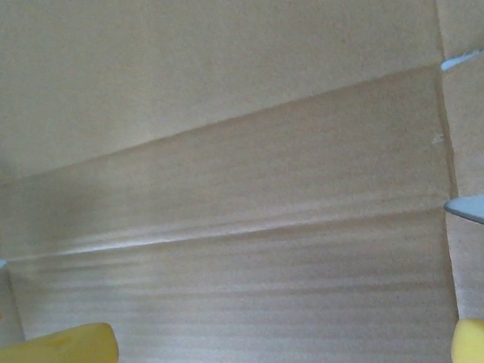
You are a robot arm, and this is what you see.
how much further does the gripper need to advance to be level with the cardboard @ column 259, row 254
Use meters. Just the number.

0.062

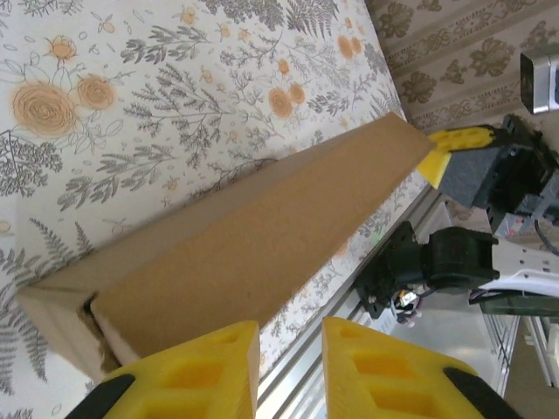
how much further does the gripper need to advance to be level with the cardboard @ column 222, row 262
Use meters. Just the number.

0.047

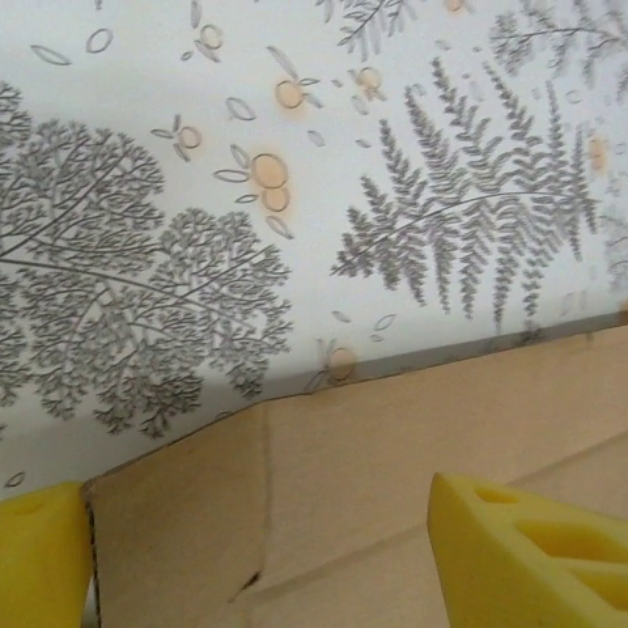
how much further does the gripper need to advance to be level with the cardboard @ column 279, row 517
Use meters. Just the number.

0.027

